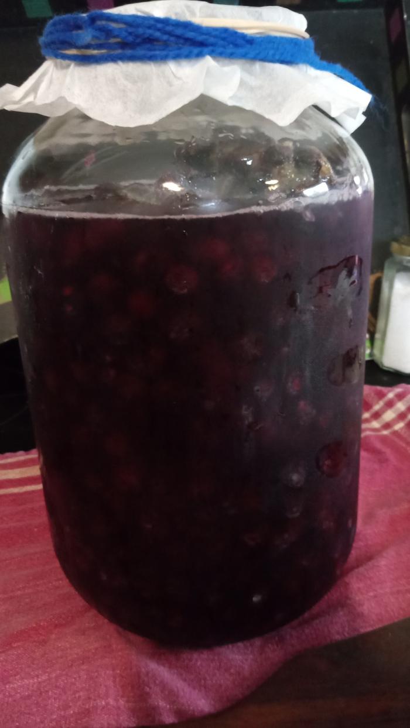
Prompt: Compute the depth of the blue yarn in camera coordinates. (in millimetres)
Response: 341 millimeters.

Prompt: Compute the depth of point (280, 219) in camera coordinates. (in millimetres)
Response: 350 millimeters.

Prompt: Compute the depth of point (50, 78) in camera coordinates. (in millimetres)
Response: 371 millimeters.

Prompt: Compute the depth of point (223, 204) in camera coordinates. (in millimetres)
Response: 346 millimeters.

Prompt: Compute the depth of point (308, 265) in camera coordinates. (in millimetres)
Response: 363 millimeters.

Prompt: Measure the straight-line distance from point (50, 78) to the blue yarn at (171, 43). (in millimetres)
Response: 62 millimeters.

